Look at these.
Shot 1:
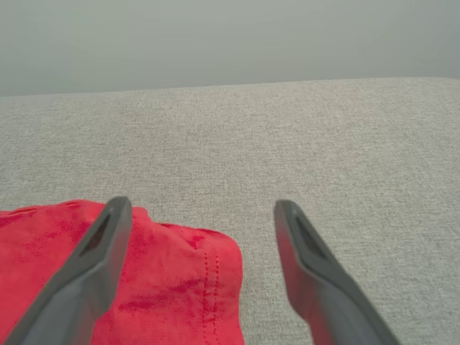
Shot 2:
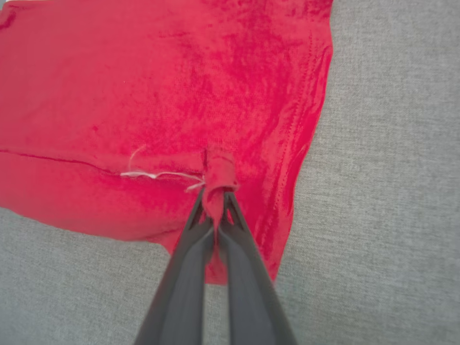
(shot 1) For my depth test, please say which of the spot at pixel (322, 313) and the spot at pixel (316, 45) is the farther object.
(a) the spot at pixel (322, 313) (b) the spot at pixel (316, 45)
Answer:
b
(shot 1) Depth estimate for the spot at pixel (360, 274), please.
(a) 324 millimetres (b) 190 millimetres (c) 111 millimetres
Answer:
b
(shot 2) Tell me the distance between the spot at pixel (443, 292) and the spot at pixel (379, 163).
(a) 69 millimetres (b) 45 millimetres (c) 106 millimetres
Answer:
a
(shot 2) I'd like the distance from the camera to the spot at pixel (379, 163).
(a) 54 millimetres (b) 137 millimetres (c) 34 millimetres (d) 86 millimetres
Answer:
b
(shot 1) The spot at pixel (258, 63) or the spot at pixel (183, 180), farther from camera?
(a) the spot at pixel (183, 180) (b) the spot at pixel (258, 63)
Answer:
b
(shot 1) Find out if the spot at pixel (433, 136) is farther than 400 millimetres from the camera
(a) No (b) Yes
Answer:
a
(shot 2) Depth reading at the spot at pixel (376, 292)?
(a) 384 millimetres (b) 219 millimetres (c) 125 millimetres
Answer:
c
